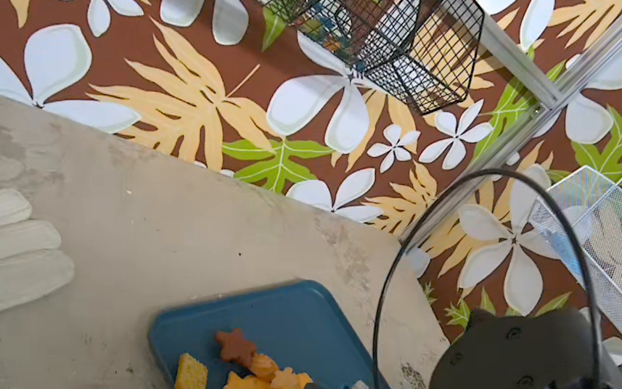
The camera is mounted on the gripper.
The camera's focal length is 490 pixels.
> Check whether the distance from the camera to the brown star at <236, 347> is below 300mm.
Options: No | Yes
No
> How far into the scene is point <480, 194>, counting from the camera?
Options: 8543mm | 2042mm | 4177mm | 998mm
998mm
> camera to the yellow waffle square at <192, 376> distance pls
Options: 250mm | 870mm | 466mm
466mm
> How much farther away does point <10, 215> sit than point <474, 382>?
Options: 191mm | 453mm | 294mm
294mm
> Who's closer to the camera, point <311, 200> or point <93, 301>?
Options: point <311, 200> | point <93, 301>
point <93, 301>
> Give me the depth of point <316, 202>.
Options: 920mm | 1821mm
920mm
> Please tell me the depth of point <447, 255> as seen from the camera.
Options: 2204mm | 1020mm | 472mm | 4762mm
1020mm
